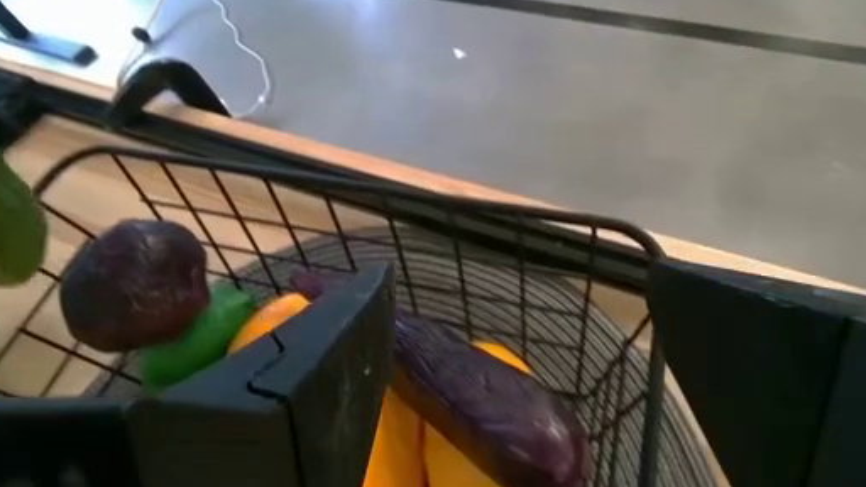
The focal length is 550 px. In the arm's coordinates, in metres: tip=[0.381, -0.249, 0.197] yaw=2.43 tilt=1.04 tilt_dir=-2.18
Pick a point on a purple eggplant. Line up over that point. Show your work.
Purple eggplant: at (481, 389)
Spot straight below the gripper: (557, 431)
Gap right in the image ~ -0.028 m
Gap up in the image ~ 0.018 m
Image right, in the arm's axes = (cos(yaw), sin(yaw)) = (cos(2.43), sin(2.43)) = (-0.757, 0.653)
Image up, in the arm's axes = (-sin(yaw), cos(yaw)) = (-0.653, -0.757)
Move = gap right * image right + gap up * image up = -0.028 * (-0.757, 0.653) + 0.018 * (-0.653, -0.757) = (0.009, -0.032) m
Goal = tip + move = (0.381, -0.249) + (0.009, -0.032) = (0.390, -0.281) m
Length of the move = sqrt(0.009**2 + (-0.032)**2) = 0.033 m
Lined up before moving (within 0.02 m)? 0.033 >= 0.02, so no
